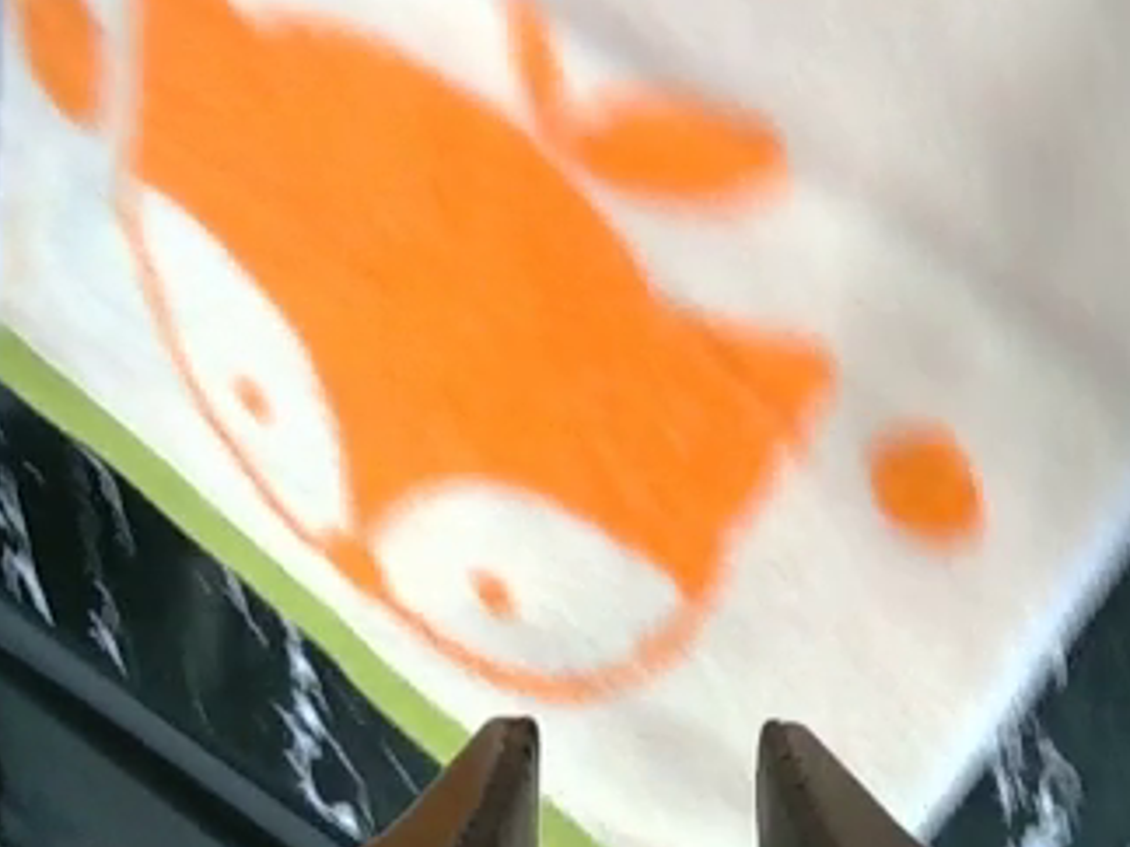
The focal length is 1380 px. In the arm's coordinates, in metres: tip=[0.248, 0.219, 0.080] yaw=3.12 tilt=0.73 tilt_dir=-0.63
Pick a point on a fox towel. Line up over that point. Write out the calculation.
Fox towel: at (659, 204)
Spot straight below the gripper: (923, 530)
Offset right in the picture ≈ -0.045 m
Offset up in the picture ≈ 0.042 m
Picture right, in the arm's axes = (cos(yaw), sin(yaw)) = (cos(3.12), sin(3.12)) = (-1.000, 0.022)
Picture up, in the arm's axes = (-sin(yaw), cos(yaw)) = (-0.022, -1.000)
Move = offset right × picture right + offset up × picture up = -0.045 × (-1.000, 0.022) + 0.042 × (-0.022, -1.000) = (0.044, -0.043) m
Goal = tip + move = (0.248, 0.219) + (0.044, -0.043) = (0.292, 0.176) m
Distance to move = √(0.044² + (-0.043)²) = 0.062 m
Lined up before moving (within 0.02 m)? 0.062 ≥ 0.02, so no
